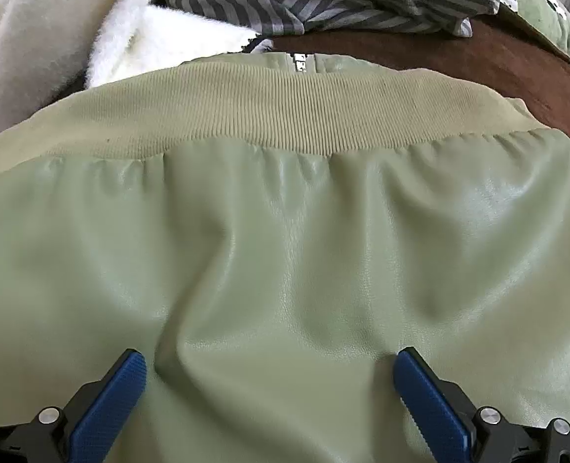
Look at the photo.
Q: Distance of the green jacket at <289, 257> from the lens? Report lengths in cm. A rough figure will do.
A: Looks like 12 cm.
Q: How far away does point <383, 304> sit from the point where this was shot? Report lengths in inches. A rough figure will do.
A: I'd say 4 in.
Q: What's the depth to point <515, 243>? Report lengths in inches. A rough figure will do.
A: Somewhere near 5 in.
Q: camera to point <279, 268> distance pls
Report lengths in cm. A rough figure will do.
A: Roughly 11 cm.
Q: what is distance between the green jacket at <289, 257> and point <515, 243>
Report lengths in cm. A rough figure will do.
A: My estimate is 12 cm.
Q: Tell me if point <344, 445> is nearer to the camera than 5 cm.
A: no
